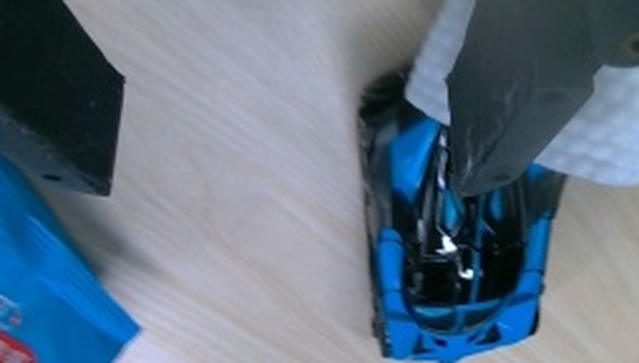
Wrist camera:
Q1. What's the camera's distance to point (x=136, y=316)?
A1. 0.230 m

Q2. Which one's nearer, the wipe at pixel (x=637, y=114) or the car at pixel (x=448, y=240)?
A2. the wipe

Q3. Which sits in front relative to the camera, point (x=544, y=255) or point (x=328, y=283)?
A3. point (x=544, y=255)

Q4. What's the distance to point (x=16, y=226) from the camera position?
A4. 0.161 m

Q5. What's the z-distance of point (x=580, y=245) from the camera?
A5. 0.230 m

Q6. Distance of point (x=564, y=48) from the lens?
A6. 0.065 m

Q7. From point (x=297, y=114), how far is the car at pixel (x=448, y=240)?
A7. 0.064 m

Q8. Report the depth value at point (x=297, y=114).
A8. 0.180 m

